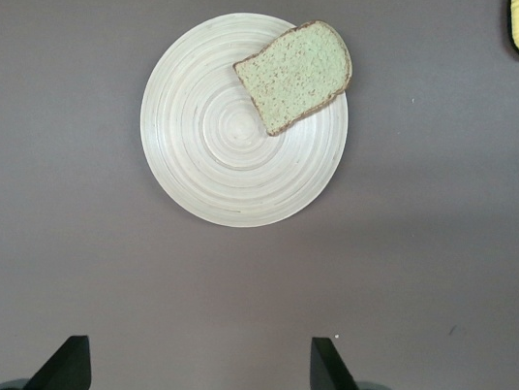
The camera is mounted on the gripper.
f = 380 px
Does the bread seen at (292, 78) have to be pushed rightward to align with the gripper, assuming the gripper remains in place? Write 1 for yes and 0 for no.
0
the spot where the plate seen at (234, 175) is: what camera-relative move (left/right, up/down, forward/back) gets the bread seen at (292, 78) there?
0.078 m left, then 0.126 m down, then 0.067 m forward.
